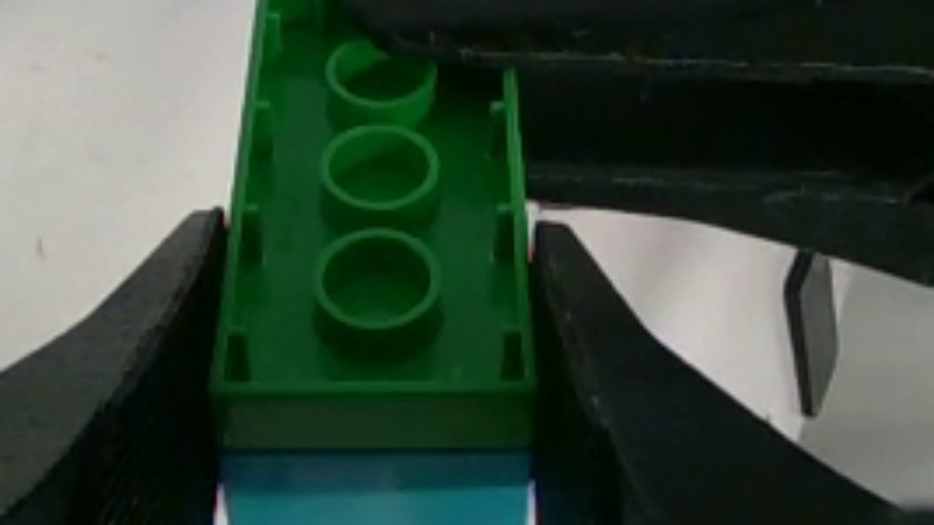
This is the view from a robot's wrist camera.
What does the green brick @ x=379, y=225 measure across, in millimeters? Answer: 30 millimeters.
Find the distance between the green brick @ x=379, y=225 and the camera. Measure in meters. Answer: 0.142 meters.
